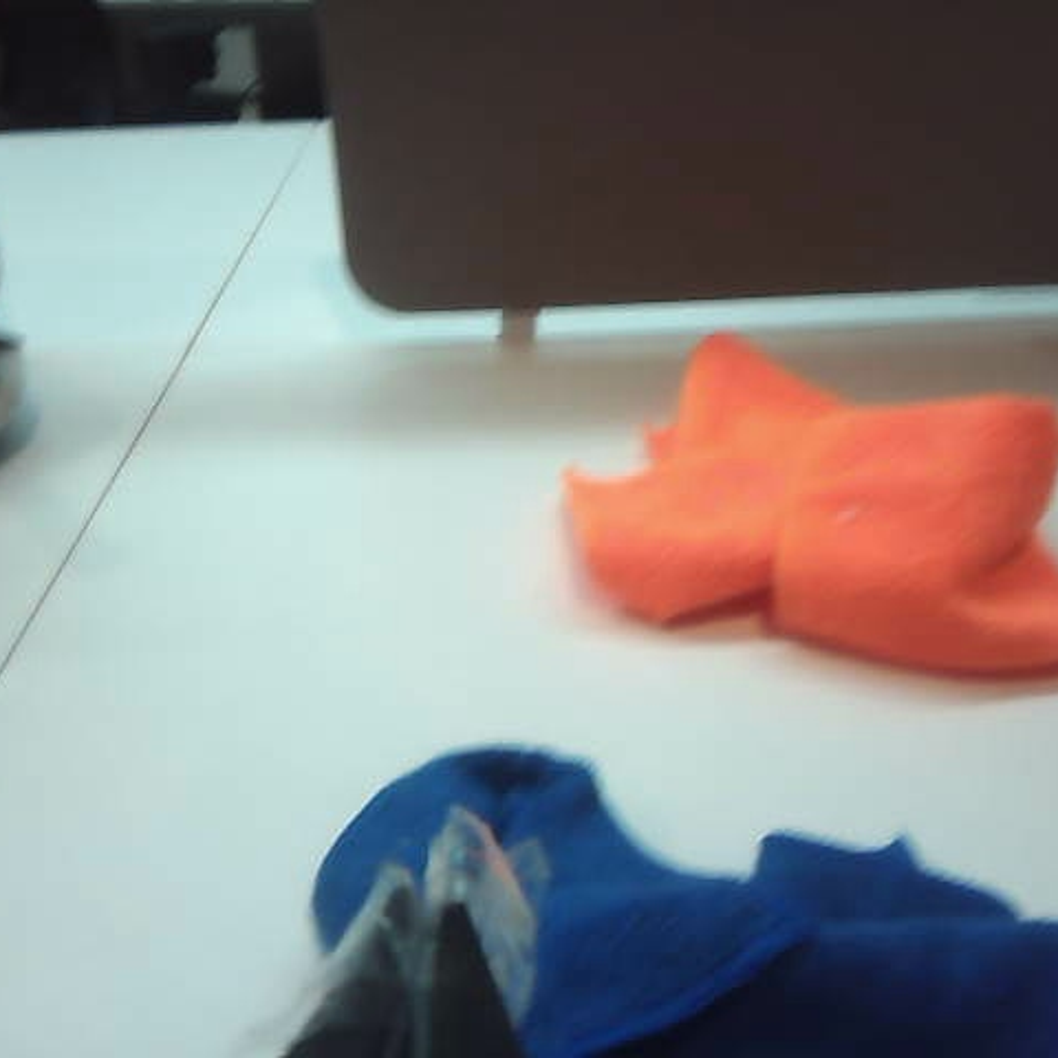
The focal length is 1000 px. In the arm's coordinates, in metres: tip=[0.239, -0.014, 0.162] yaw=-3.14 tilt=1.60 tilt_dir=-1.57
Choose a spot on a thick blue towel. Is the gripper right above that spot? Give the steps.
Thick blue towel: pixel (838, 953)
Going straight down, the gripper lands: below the picture
Error right in the picture ≈ 0.070 m
Error up in the picture ≈ 0.081 m
Picture right, in the arm's axes = (cos(yaw), sin(yaw)) = (cos(-3.14), sin(-3.14)) = (-1.000, -0.002)
Picture up, in the arm's axes = (-sin(yaw), cos(yaw)) = (0.002, -1.000)
Move = error right · picture right + error up · picture up = 0.070 · (-1.000, -0.002) + 0.081 · (0.002, -1.000) = (-0.070, -0.081) m
Goal = tip + move = (0.239, -0.014) + (-0.070, -0.081) = (0.169, -0.095) m
Length of the move = √((-0.070)² + (-0.081)²) = 0.107 m
Lined up (within 0.02 m)? 0.107 ≥ 0.02, so no
